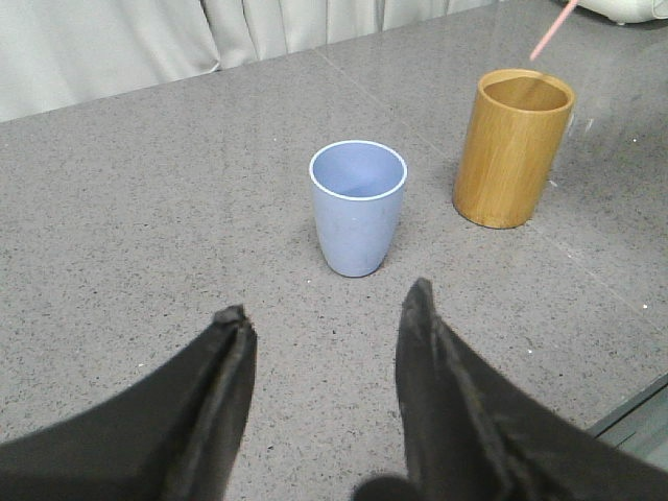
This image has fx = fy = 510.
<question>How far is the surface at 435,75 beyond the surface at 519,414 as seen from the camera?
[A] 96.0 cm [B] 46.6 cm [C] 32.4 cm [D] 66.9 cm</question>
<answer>[D]</answer>
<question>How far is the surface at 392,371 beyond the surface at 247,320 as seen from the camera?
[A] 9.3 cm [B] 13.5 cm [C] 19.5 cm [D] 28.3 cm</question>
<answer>[D]</answer>
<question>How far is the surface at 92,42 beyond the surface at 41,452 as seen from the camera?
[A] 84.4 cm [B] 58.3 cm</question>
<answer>[B]</answer>
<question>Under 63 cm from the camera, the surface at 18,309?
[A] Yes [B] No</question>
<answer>[A]</answer>
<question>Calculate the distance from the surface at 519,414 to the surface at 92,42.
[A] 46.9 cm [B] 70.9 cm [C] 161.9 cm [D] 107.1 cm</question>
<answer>[B]</answer>
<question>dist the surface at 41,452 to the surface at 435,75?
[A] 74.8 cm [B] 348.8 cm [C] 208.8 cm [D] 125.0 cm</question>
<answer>[A]</answer>
